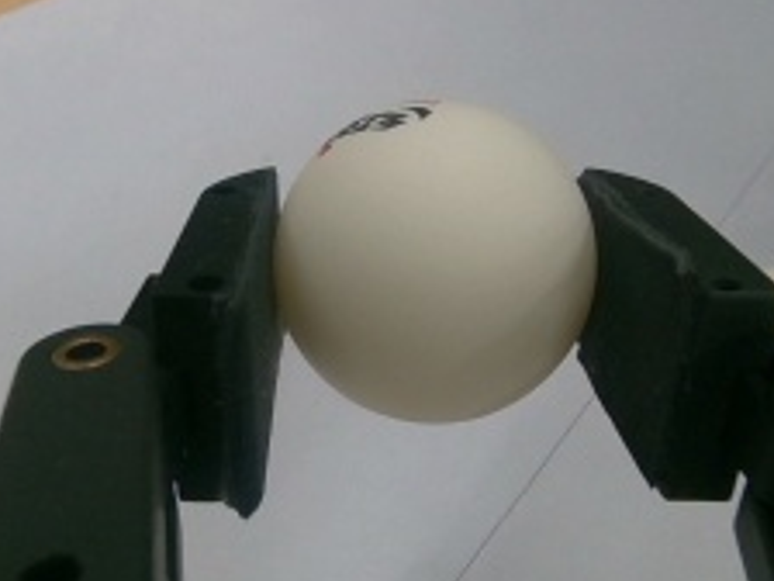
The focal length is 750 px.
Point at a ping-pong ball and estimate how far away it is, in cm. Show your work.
Location: (433, 254)
Endpoints: (278, 261), (592, 261)
Size in pixels = 592 - 278 = 314 px
Real size ~ 4.3 cm
Depth = focal length * real size / size in pixels = 750 * 4.3 / 314 = 10.3 cm
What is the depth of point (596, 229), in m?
0.105
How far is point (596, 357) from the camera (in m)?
0.105
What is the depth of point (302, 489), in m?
0.219
